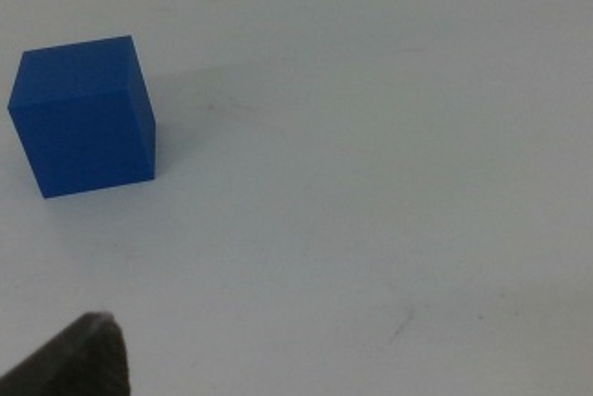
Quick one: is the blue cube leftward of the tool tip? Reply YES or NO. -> YES
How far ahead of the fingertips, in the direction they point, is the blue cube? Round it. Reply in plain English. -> Still 0.24 metres.
